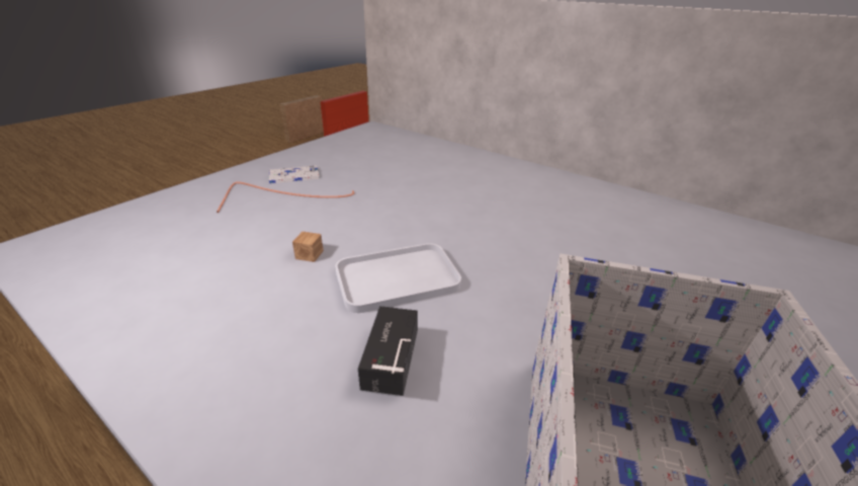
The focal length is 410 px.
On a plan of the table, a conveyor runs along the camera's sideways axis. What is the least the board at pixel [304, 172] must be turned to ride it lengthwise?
17 deg
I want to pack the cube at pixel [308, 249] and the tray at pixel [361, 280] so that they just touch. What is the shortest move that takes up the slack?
5.0 cm
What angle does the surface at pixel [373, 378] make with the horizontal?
90 deg
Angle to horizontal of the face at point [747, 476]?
90 deg
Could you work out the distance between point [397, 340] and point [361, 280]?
18.8 cm
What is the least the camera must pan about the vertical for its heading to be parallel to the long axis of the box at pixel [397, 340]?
7 deg
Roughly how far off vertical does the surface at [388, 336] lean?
90 deg
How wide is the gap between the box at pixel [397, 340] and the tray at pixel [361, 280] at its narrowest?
3.8 cm
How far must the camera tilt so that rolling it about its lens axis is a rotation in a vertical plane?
33 deg
